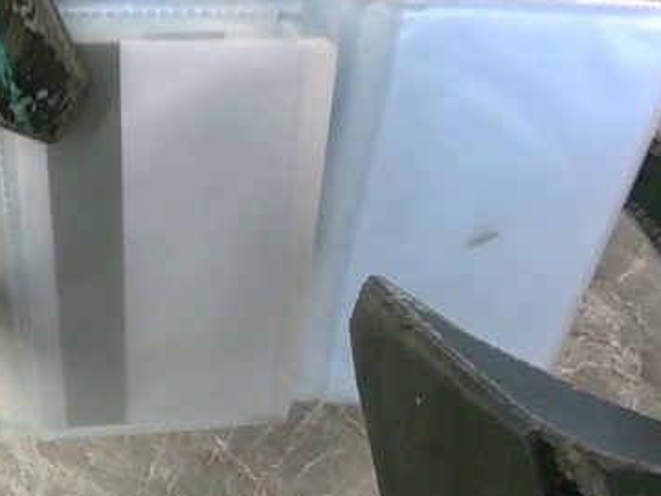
point (540, 112) vs point (542, 473) farther	point (540, 112)
more distant: point (24, 214) or point (463, 225)	point (463, 225)
range to point (213, 133)	13 cm
point (447, 247) camera depth	16 cm
lens-to-point (52, 199) distance	13 cm
point (542, 473) distance from point (24, 214)	9 cm
